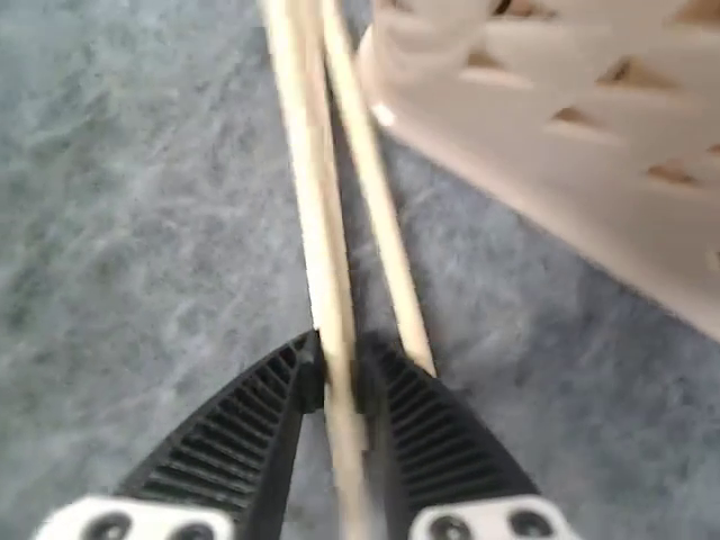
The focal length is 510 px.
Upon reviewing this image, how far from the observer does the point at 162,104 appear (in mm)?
123

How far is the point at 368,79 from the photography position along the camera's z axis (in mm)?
121

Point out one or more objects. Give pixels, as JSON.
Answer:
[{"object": "basket", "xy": [563, 125]}]

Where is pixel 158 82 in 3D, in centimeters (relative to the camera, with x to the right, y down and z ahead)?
(-5.1, -4.6, 12.3)

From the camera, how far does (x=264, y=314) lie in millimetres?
123

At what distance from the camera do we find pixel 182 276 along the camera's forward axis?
4.82 inches

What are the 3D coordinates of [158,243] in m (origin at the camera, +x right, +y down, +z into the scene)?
(-0.051, -0.007, 0.123)

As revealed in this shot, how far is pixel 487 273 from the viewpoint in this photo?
124 mm

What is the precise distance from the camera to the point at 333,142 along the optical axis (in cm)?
12.5

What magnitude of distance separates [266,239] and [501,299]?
0.06 meters

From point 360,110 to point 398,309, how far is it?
0.05m

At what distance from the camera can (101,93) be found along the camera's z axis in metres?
0.12

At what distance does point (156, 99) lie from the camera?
12.3 cm

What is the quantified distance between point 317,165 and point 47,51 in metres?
0.07

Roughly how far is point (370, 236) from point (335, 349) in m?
0.03
